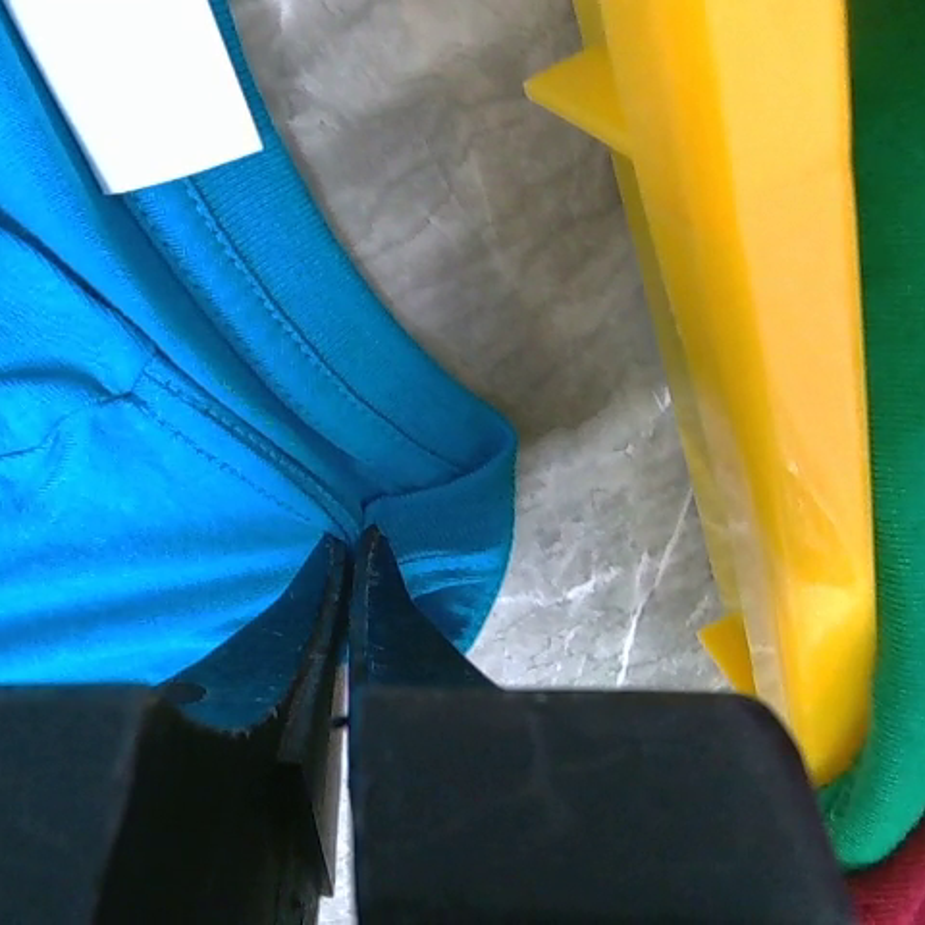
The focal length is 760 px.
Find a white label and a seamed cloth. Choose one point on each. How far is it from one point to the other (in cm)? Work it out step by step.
White label: pixel (135, 87), depth ≈ 9.8 cm
Seamed cloth: pixel (39, 442), depth ≈ 12.9 cm
Offset across the image ≈ 5.3 cm
Depth offset = 12.9 − 9.8 = 3.1 cm
Total distance = √(offset across the image² + depth offset²) = √(5.3² + 3.1²) = 6.1 cm
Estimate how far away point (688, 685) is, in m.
0.202
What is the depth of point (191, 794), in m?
0.041
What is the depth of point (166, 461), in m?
0.134
